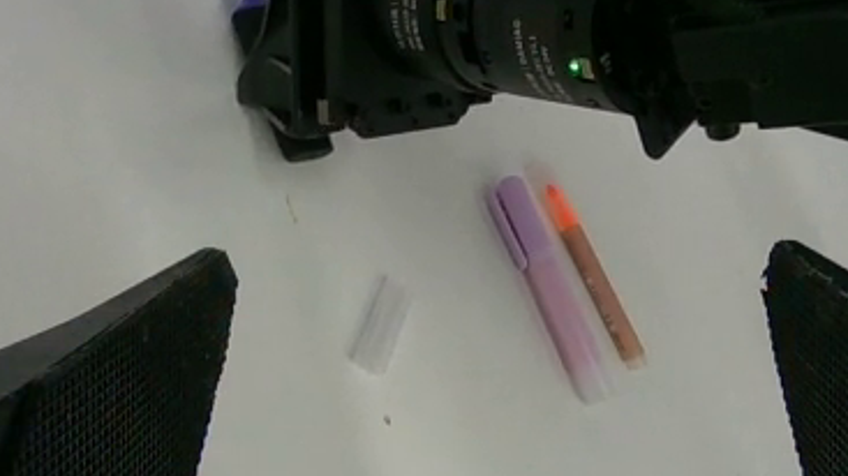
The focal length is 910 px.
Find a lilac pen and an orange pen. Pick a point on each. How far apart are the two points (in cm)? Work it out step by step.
Lilac pen: pixel (514, 206), depth ≈ 45.2 cm
Orange pen: pixel (606, 299), depth ≈ 47.3 cm
Offset in the image plane ≈ 6.9 cm
Depth offset = 47.3 - 45.2 = 2.1 cm
Distance = √(offset in the image plane² + depth offset²) = √(6.9² + 2.1²) = 7.2 cm
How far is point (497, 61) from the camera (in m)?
0.28
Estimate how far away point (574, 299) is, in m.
0.45
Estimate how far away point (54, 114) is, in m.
0.35
